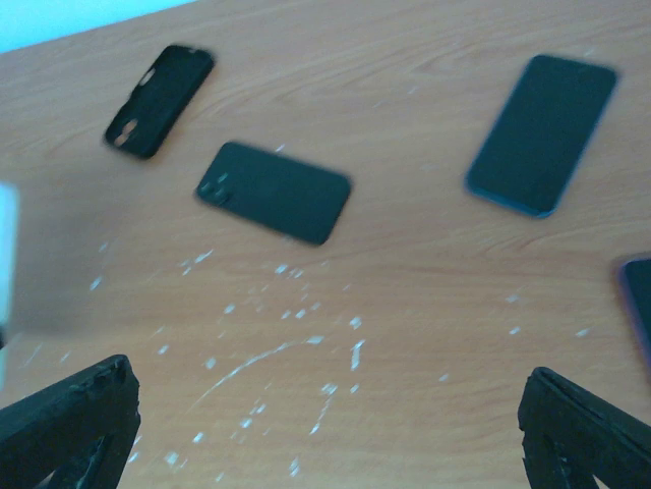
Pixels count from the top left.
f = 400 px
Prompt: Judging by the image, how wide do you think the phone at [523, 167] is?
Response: Probably around 7.0 centimetres.

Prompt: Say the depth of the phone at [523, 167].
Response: Maybe 31.8 centimetres.

